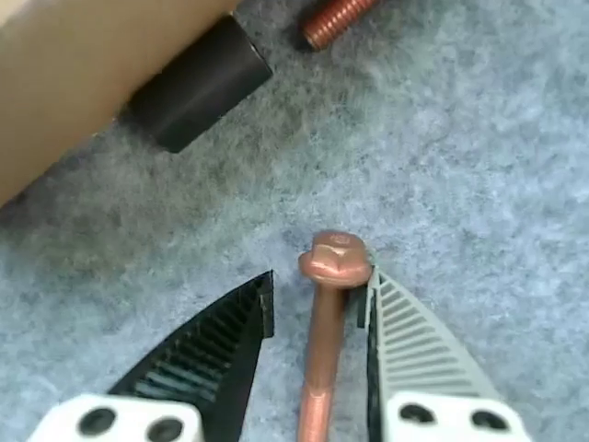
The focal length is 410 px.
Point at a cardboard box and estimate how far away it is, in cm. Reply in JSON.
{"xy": [82, 64], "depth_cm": 7.8}
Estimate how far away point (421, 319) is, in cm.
10.1
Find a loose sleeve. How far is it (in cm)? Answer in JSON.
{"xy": [197, 84], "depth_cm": 10.0}
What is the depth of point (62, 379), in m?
0.14
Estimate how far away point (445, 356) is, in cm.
8.9
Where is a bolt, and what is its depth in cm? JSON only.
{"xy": [324, 359], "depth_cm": 12.4}
